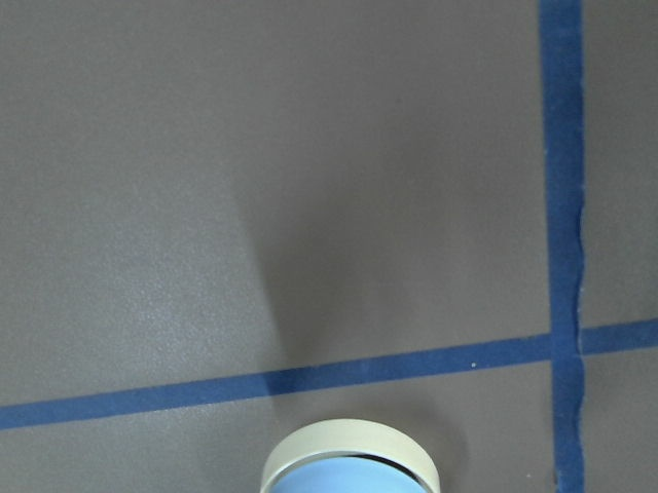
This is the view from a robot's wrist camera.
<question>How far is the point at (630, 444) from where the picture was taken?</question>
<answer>It's 16.4 cm away.</answer>
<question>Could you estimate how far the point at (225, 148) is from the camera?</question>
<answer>That's 13.2 cm.</answer>
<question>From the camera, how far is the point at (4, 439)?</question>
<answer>Its depth is about 17.2 cm.</answer>
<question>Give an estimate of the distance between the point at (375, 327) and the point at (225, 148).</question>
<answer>It comes to 7.0 cm.</answer>
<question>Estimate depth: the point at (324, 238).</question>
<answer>About 14.0 cm from the camera.</answer>
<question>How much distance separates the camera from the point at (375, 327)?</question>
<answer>15.1 cm from the camera.</answer>
